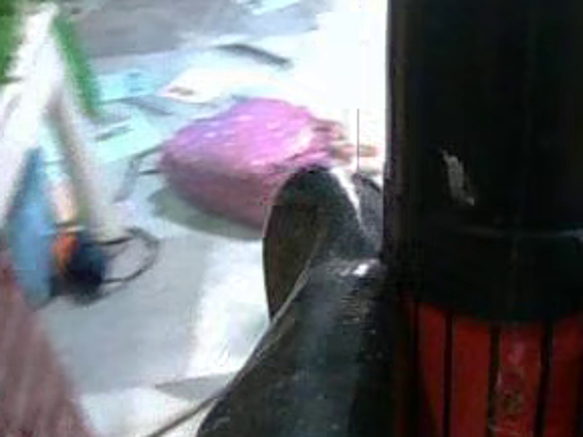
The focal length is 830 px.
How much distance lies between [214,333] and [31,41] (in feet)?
1.473

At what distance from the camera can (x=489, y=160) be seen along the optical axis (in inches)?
2.59

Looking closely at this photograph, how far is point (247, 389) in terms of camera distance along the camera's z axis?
0.224 feet

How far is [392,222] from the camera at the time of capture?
0.077 meters

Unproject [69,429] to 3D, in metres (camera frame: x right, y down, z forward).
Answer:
(-0.223, 0.217, 0.894)

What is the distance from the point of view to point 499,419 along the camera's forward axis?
0.259 feet

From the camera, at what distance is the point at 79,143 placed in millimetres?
1247

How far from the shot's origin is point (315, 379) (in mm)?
66

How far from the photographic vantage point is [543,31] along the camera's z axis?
61 millimetres

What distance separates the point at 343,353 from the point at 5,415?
0.737m

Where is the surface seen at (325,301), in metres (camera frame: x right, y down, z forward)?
(0.003, 0.008, 0.076)

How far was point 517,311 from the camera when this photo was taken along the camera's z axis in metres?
0.072

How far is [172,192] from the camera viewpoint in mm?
1456

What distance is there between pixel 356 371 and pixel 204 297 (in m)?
1.183

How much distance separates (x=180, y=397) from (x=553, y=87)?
1070 millimetres

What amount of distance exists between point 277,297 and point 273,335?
2.7 centimetres

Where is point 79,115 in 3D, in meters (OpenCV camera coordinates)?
(-0.301, -0.150, 1.254)
